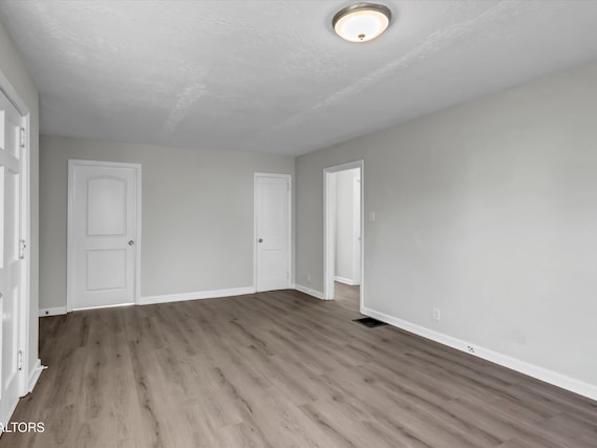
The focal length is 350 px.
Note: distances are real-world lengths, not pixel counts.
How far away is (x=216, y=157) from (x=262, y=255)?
1856 millimetres

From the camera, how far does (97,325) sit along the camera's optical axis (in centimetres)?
415

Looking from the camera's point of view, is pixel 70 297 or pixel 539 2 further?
pixel 70 297

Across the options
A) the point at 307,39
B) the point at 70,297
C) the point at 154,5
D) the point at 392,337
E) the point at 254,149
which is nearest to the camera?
the point at 154,5

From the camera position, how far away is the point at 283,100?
3293 millimetres

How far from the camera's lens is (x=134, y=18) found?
1918 mm

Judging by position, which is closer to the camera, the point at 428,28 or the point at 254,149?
the point at 428,28

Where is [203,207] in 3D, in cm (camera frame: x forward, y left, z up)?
(559, 156, 27)

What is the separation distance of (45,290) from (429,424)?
15.9ft

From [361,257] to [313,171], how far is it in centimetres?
181

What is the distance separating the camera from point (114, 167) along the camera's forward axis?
500 cm

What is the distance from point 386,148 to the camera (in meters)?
4.37

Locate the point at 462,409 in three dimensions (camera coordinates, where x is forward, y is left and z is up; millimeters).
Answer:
(2421, -1117, -1271)

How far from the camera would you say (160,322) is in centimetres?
431

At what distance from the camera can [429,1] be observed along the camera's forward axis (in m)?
1.84

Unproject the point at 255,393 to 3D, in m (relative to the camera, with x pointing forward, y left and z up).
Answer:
(2.60, 0.33, -1.28)

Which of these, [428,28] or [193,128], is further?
[193,128]

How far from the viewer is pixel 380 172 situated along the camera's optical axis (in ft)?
14.7

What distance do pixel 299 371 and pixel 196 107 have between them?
2.72 m

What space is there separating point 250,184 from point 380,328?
126 inches

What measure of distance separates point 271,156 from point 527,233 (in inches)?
165

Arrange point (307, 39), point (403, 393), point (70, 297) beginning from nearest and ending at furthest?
point (307, 39), point (403, 393), point (70, 297)

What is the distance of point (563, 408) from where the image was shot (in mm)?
2460
